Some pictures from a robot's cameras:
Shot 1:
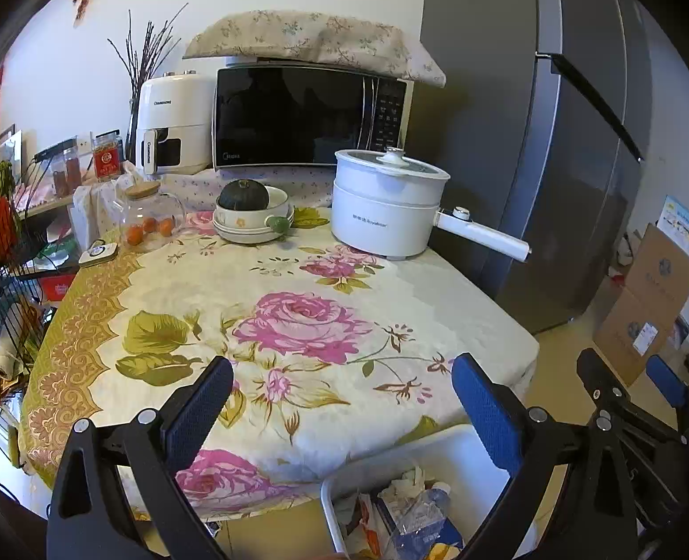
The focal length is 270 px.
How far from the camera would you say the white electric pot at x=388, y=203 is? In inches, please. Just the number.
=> 17.9
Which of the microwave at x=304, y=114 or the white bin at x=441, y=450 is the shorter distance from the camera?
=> white bin
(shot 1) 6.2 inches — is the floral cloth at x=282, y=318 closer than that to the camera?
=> No
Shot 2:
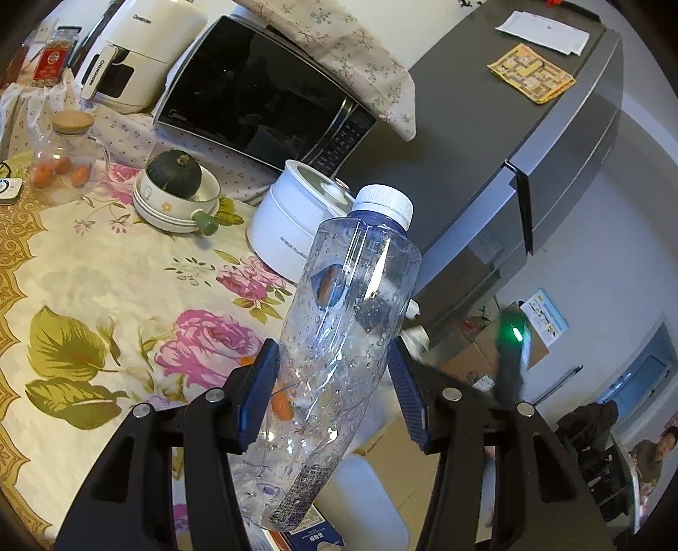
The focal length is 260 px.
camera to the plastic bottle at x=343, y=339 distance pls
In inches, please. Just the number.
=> 4.4
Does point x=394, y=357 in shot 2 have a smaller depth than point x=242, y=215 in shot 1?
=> Yes
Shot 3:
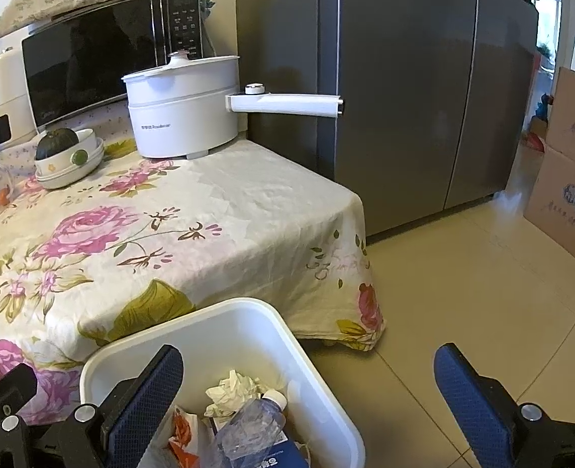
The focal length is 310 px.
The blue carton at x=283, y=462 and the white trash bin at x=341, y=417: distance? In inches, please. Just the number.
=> 5.7
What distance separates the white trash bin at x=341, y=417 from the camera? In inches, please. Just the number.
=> 8.3
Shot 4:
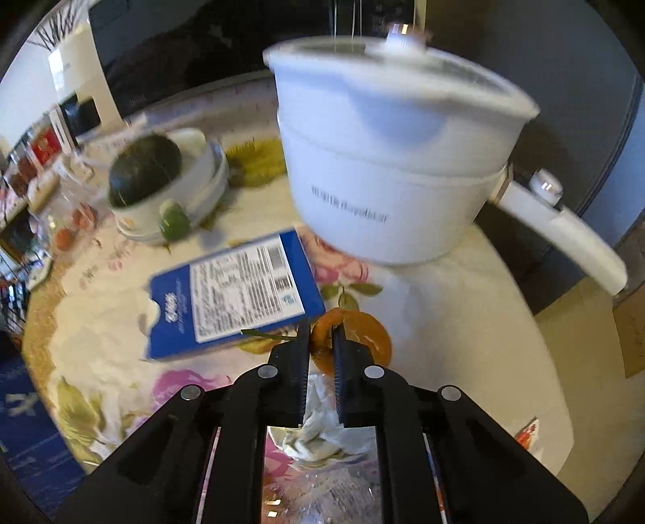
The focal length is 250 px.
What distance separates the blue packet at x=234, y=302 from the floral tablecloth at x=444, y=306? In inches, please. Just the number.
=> 7.4
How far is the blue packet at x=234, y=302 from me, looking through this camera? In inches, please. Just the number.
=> 7.7
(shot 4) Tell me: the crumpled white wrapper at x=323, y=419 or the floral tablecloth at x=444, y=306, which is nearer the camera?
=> crumpled white wrapper
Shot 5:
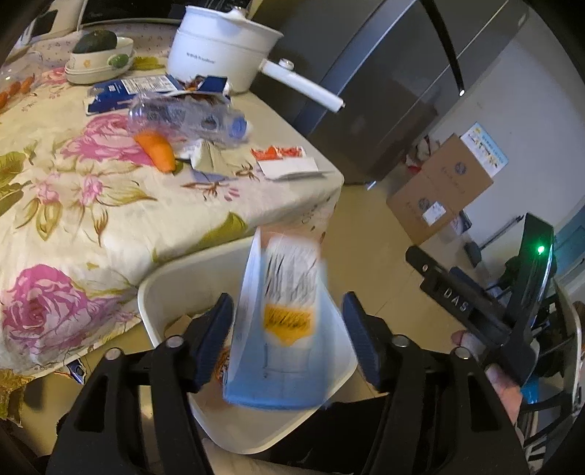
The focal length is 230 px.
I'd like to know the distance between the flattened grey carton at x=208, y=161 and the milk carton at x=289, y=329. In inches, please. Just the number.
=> 8.1
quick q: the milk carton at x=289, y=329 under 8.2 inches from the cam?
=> Yes
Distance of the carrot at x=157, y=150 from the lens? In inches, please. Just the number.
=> 8.3
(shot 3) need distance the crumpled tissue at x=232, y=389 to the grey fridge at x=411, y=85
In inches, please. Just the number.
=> 25.5
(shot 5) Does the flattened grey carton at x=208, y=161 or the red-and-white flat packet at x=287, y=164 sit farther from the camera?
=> red-and-white flat packet
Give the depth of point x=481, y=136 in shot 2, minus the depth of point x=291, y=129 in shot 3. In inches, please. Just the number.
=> -7.6
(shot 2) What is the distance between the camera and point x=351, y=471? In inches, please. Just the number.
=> 14.4
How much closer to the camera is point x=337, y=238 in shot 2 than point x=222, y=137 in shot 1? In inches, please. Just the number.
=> 15.2
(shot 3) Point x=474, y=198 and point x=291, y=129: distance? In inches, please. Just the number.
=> 26.3
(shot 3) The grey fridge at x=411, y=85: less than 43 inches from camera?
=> Yes
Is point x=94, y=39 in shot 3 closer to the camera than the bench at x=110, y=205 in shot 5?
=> No
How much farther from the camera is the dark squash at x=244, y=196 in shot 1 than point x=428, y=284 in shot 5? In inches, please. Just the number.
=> 13.3
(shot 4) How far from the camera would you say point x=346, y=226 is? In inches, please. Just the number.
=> 7.9
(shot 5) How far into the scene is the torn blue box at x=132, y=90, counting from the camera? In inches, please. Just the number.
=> 9.2
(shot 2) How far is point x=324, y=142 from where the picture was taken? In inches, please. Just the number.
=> 21.7
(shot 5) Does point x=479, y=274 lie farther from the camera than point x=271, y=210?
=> Yes
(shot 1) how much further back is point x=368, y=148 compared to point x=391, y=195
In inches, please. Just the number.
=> 6.5
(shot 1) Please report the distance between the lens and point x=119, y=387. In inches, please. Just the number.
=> 8.5
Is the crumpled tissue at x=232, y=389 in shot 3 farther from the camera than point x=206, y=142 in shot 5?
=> Yes
